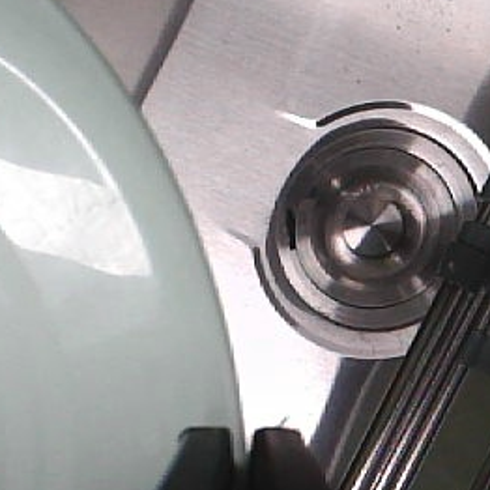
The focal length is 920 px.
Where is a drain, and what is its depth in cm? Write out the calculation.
Position in the image: (371, 204)
Endpoints: (312, 338), (422, 108)
Size in the image = sqrt((422 - 312)^2 + (338 - 108)^2) = 255 px
Physical size ≈ 13.8 cm
Depth = focal length * physical size / size in the image = 920 * 13.8 / 255 = 49.8 cm
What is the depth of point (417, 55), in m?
0.50
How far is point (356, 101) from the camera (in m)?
0.51
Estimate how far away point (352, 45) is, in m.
0.52
